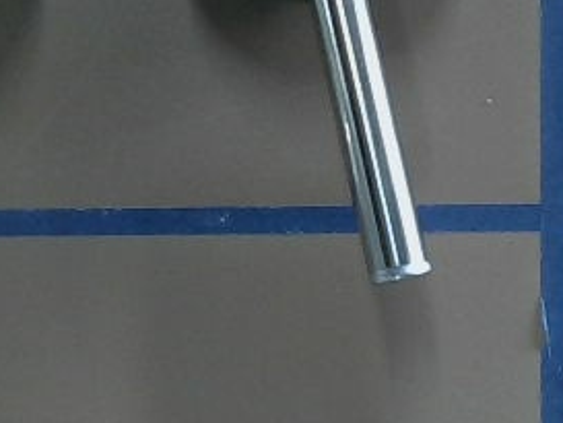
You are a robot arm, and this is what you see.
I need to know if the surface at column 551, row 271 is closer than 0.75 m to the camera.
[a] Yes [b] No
[a] Yes

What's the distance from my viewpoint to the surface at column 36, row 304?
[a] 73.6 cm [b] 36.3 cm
[b] 36.3 cm

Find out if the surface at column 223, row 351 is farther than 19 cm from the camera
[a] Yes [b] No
[a] Yes

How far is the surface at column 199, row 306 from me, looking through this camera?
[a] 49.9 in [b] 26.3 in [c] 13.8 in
[c] 13.8 in

